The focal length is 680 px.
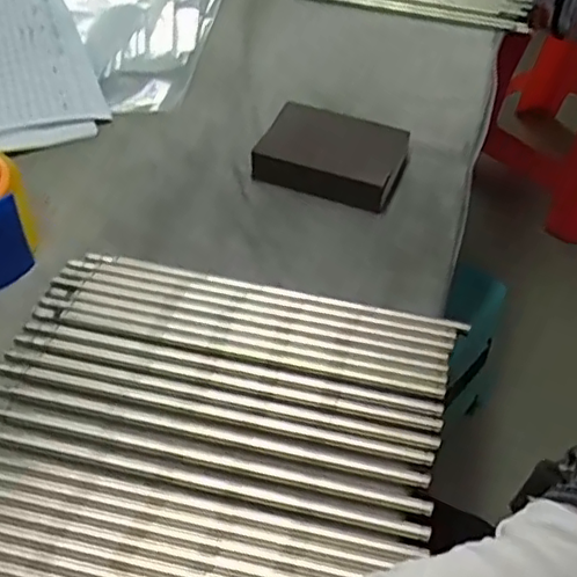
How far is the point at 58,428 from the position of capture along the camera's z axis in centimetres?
35.0

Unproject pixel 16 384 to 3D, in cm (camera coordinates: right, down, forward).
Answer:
(-14.6, 5.2, 36.8)

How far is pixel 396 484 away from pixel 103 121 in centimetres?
36.3

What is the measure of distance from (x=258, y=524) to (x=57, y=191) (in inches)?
10.94

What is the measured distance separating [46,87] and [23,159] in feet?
0.28

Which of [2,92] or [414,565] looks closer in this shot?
[414,565]

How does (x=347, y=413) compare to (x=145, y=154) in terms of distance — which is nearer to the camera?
(x=347, y=413)

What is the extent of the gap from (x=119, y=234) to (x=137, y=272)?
1.61 inches

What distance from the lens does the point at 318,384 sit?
36.9 centimetres

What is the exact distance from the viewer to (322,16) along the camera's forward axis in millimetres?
659

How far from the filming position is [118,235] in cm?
44.7

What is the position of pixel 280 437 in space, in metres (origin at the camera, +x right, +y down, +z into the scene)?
(-0.004, 0.076, 0.347)

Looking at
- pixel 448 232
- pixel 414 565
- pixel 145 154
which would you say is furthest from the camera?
pixel 145 154

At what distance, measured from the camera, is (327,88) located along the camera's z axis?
22.14 inches

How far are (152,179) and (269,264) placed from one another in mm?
123

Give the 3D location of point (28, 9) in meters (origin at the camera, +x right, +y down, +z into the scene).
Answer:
(-0.239, -0.257, 0.627)

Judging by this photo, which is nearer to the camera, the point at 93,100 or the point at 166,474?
the point at 166,474

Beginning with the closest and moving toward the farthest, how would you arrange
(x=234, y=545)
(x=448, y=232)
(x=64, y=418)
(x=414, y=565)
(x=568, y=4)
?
(x=414, y=565), (x=234, y=545), (x=64, y=418), (x=448, y=232), (x=568, y=4)

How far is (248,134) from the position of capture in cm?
52.4

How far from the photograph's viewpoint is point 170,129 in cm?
53.9

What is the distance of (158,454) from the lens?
1.114ft

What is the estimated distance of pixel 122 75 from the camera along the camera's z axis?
582mm

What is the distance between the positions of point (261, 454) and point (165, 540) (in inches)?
2.41
